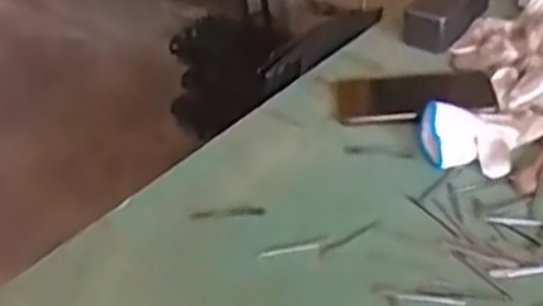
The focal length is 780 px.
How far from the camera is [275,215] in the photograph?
2.339 ft

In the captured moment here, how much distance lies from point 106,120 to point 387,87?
1.122 meters

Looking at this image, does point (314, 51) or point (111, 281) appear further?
point (314, 51)

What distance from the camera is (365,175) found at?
0.743m

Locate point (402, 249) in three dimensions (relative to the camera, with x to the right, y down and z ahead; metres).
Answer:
(0.112, 0.083, 0.662)

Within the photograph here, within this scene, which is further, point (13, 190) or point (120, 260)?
point (13, 190)

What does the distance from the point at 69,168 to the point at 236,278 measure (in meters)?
1.233

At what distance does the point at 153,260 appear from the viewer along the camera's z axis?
687mm

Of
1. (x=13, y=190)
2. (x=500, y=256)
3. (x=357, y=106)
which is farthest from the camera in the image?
(x=13, y=190)

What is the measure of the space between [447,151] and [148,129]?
121.0cm

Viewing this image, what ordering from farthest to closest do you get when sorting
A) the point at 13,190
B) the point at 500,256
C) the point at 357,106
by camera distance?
the point at 13,190 → the point at 357,106 → the point at 500,256

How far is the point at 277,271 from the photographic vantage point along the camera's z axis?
0.664m

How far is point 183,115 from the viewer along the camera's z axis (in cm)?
186.4

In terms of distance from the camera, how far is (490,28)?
0.914 m

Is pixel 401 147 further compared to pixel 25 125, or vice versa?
pixel 25 125

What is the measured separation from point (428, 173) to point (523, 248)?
123 mm

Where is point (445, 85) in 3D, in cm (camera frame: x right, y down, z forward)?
(19.0, -7.4, 84.6)

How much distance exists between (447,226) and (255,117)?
0.817ft

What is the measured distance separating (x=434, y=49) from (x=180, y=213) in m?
0.379

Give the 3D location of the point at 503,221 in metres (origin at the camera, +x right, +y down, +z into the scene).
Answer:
(0.204, 0.060, 0.680)

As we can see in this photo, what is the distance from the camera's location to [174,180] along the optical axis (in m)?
0.759

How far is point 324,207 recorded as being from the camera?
2.342 ft

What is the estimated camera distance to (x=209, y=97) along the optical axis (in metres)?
1.852
